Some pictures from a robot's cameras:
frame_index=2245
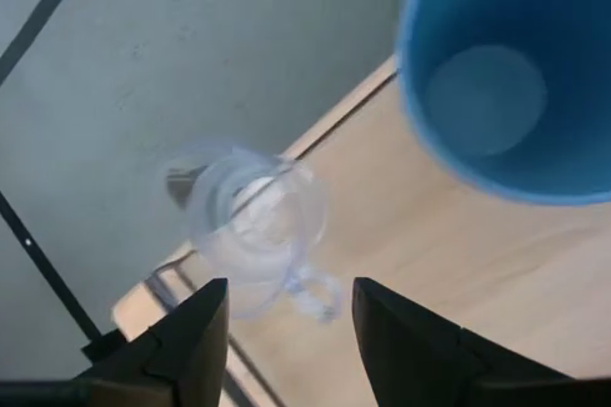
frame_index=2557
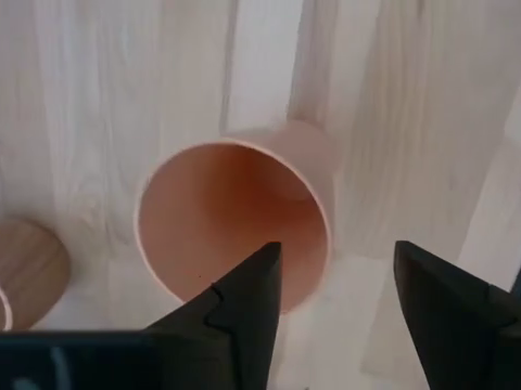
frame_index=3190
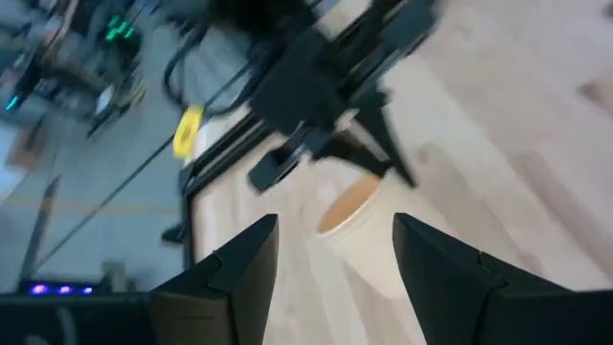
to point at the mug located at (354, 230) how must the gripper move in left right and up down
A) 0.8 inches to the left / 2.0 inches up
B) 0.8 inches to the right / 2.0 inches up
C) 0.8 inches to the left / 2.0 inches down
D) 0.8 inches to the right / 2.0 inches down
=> D) 0.8 inches to the right / 2.0 inches down
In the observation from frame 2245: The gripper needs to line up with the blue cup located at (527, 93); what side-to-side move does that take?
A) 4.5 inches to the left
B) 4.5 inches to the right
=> B) 4.5 inches to the right
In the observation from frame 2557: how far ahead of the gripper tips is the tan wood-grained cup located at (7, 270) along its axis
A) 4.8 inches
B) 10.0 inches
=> A) 4.8 inches
